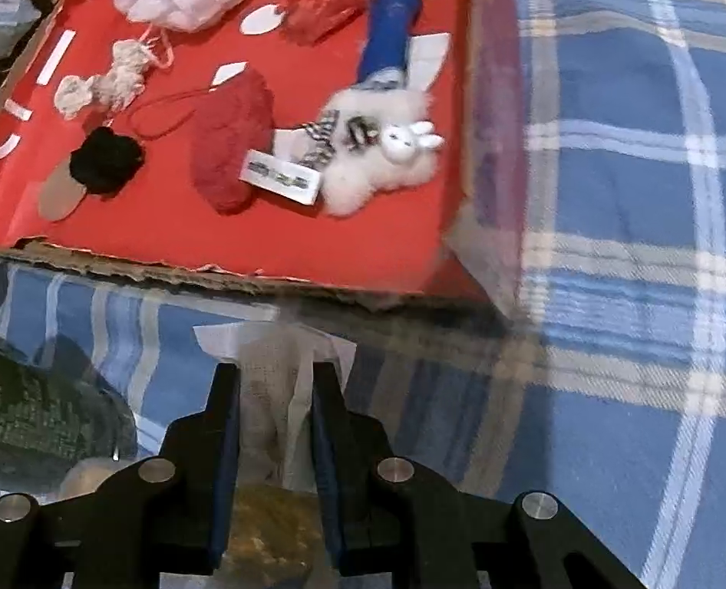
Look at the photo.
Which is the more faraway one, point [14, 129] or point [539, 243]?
point [14, 129]
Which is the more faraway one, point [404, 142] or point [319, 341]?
point [404, 142]
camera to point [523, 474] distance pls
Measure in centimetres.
13.1
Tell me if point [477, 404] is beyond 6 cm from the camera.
yes
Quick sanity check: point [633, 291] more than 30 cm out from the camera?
no
